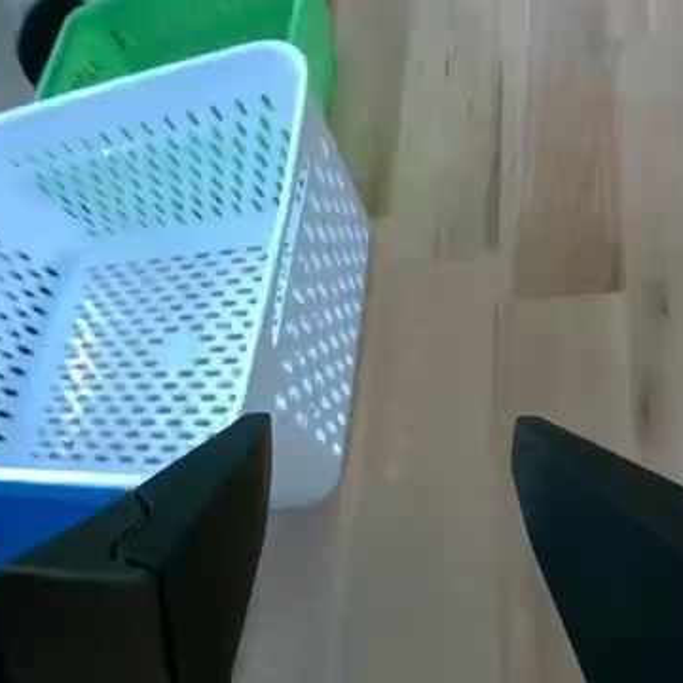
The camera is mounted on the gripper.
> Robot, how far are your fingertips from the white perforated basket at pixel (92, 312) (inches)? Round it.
about 10in
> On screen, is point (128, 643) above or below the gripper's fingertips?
below
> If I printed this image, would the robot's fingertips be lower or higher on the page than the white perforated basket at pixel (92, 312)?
lower
